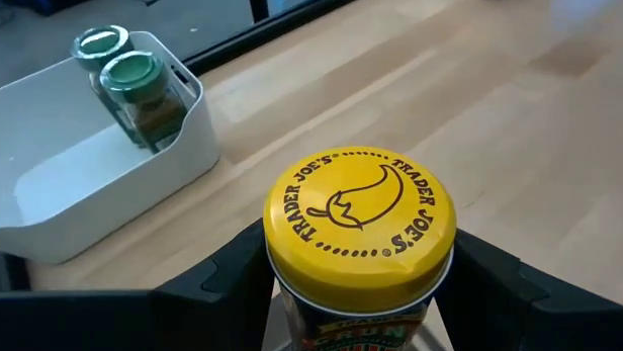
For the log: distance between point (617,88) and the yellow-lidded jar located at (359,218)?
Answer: Straight line: 460 mm.
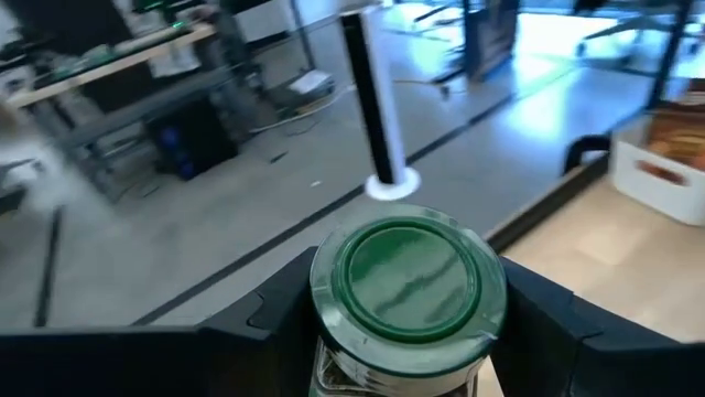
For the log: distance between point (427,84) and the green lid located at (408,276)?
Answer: Straight line: 3103 mm.
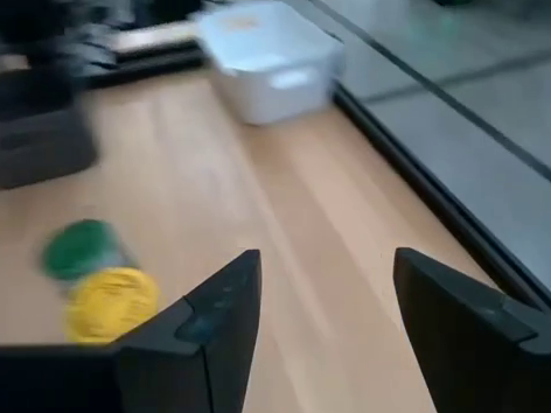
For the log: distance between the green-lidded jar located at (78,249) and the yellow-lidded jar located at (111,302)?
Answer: Straight line: 49 mm.
